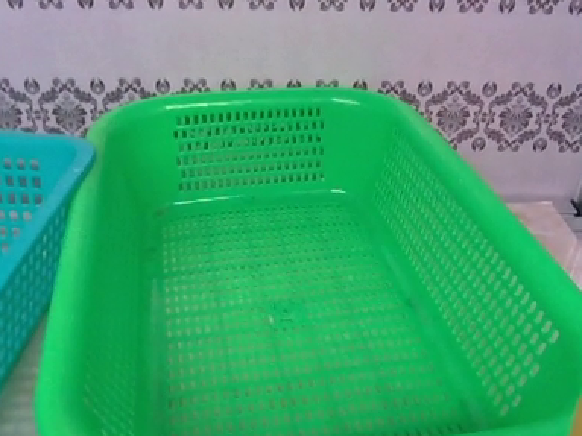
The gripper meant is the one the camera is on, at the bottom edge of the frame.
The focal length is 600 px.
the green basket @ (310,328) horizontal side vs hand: Right
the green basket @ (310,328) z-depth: 0.414 meters
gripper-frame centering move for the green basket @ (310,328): Right by 0.025 meters, then down by 0.189 meters
